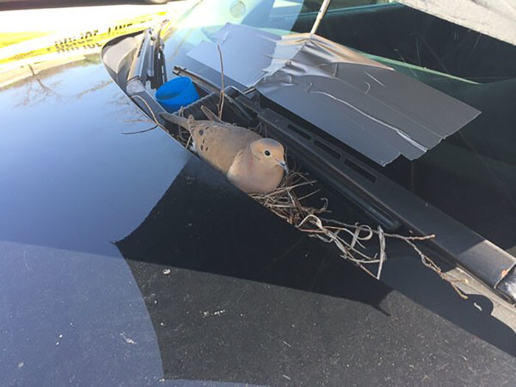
Which is the more faraway one, the dry twig at x=221, y=83 or the mourning dove? the dry twig
How long is the dry twig at x=221, y=83 in actual size? roughly 5.3 inches
The mourning dove at x=236, y=152 is how far from the dry twig at x=221, y=83? roughly 10.1 inches
